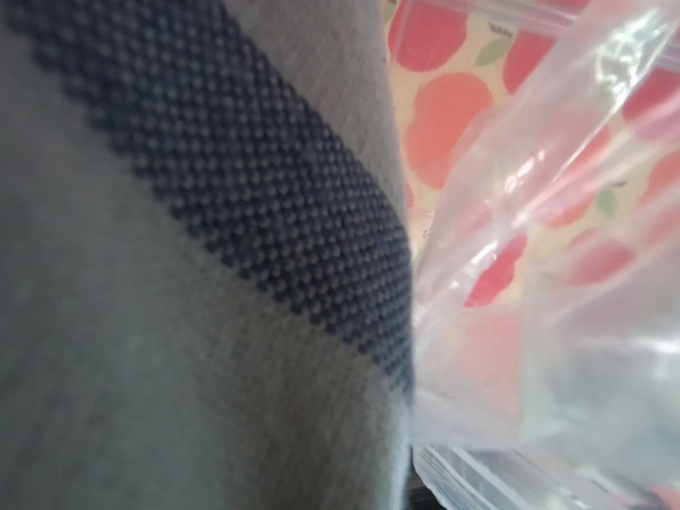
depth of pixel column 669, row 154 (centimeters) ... 61.1
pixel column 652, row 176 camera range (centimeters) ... 61.7
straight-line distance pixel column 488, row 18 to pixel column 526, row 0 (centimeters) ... 5.5
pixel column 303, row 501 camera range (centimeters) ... 8.2
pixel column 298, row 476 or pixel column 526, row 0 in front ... pixel column 298, row 476
